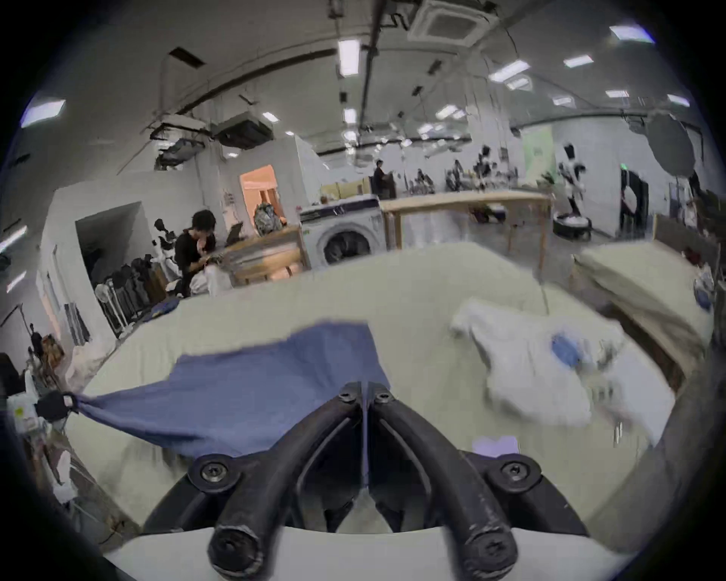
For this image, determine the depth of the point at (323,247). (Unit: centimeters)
Approximately 155.6 cm
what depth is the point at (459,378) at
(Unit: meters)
Approximately 0.361 m
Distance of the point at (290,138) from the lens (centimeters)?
Approximately 505.0 cm
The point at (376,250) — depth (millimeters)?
Approximately 1596 mm
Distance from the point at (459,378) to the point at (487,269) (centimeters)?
Approximately 56.4 cm
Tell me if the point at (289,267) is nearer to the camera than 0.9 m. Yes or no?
No
